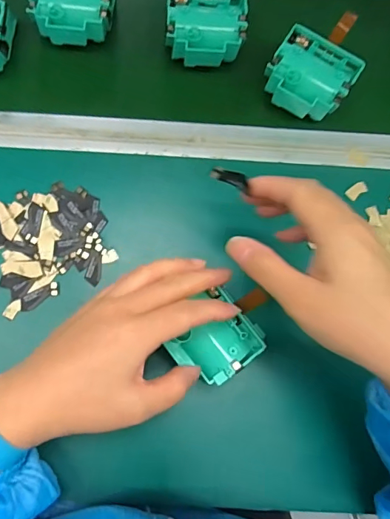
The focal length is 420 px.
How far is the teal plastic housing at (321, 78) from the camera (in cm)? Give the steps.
Endpoints: (273, 54), (346, 96)
True span ≈ 7.9 cm
Span in pixels = √((346 − 273)² + (96 − 54)²) = 84 px
Depth = focal length × true span / span in pixels = 420 × 7.9 / 84 = 39.5 cm
